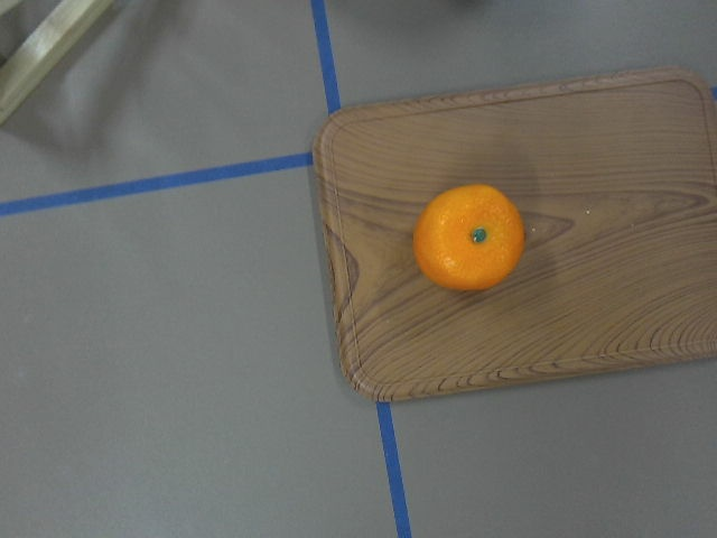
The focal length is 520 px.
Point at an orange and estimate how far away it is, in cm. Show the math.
Pixel: (468, 234)
Opposite edges: (413, 237), (524, 237)
Size in pixels = 524 − 413 = 111 px
Actual size ≈ 7.1 cm
Distance = focal length × actual size ÷ size in pixels = 520 × 7.1 ÷ 111 = 33.3 cm
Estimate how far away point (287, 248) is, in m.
0.394
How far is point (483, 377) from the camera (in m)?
0.380
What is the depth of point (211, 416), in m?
0.388
